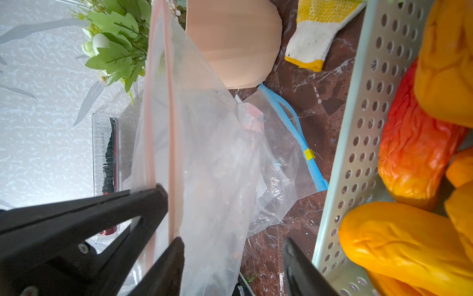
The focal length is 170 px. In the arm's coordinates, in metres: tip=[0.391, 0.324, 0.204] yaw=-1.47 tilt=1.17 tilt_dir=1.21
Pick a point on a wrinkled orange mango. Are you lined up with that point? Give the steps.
Wrinkled orange mango: at (399, 241)
Spot straight below the gripper: (363, 206)
Error right in the image ≈ 0.028 m
Error up in the image ≈ -0.014 m
Image right, in the arm's axes = (cos(yaw), sin(yaw)) = (cos(-1.47), sin(-1.47)) = (0.101, -0.995)
Image up, in the arm's axes = (-sin(yaw), cos(yaw)) = (0.995, 0.101)
Move = error right × image right + error up × image up = 0.028 × (0.101, -0.995) + (-0.014) × (0.995, 0.101) = (-0.011, -0.029) m
New position = tip + move = (0.391, 0.324) + (-0.011, -0.029) = (0.380, 0.295) m
Distance to move = √((-0.011)² + (-0.029)²) = 0.031 m
Lined up (within 0.02 m)? 0.031 ≥ 0.02, so no
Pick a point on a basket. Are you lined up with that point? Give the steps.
Basket: at (395, 21)
Spot straight below the gripper: (363, 206)
Error right in the image ≈ 0.014 m
Error up in the image ≈ 0.146 m
Image right, in the arm's axes = (cos(yaw), sin(yaw)) = (cos(-1.47), sin(-1.47)) = (0.101, -0.995)
Image up, in the arm's axes = (-sin(yaw), cos(yaw)) = (0.995, 0.101)
Move = error right × image right + error up × image up = 0.014 × (0.101, -0.995) + 0.146 × (0.995, 0.101) = (0.147, 0.001) m
New position = tip + move = (0.391, 0.324) + (0.147, 0.001) = (0.538, 0.325) m
Distance to move = √(0.147² + 0.001²) = 0.147 m
Lined up (within 0.02 m)? 0.147 ≥ 0.02, so no
